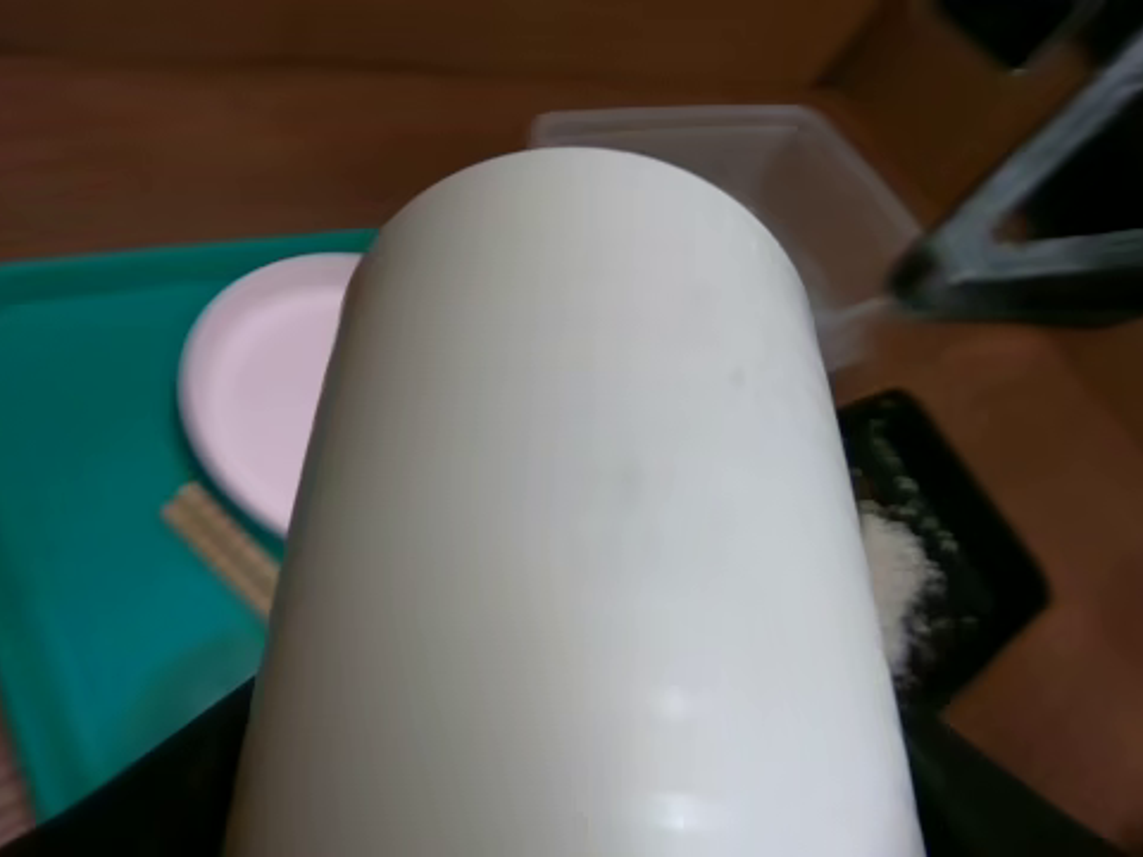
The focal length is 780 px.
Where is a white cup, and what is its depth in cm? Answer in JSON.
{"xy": [582, 503], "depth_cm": 6.8}
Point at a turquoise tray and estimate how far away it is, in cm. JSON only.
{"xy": [25, 524], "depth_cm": 30.9}
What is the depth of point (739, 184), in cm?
66.5
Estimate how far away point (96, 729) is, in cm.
28.5
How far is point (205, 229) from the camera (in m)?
0.430
